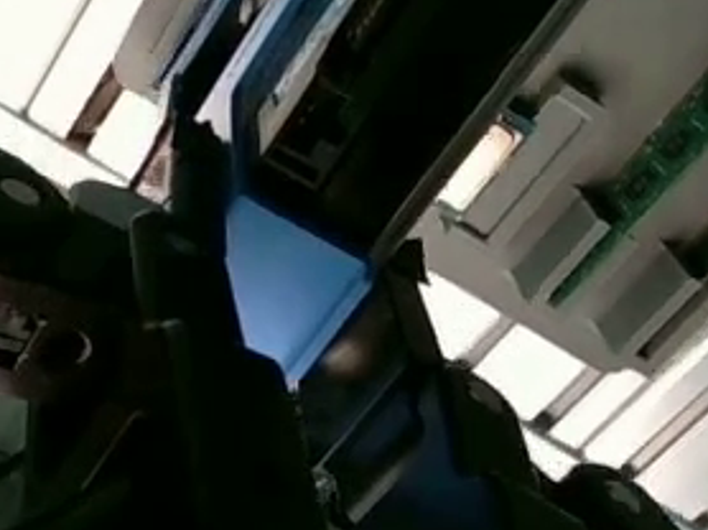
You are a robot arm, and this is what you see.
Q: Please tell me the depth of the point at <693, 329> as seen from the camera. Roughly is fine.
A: Maybe 14 in.
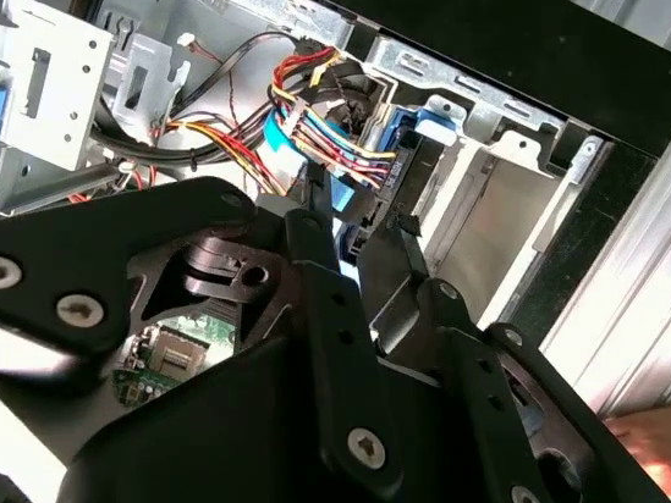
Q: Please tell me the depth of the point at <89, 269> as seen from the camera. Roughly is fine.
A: Maybe 3 in.
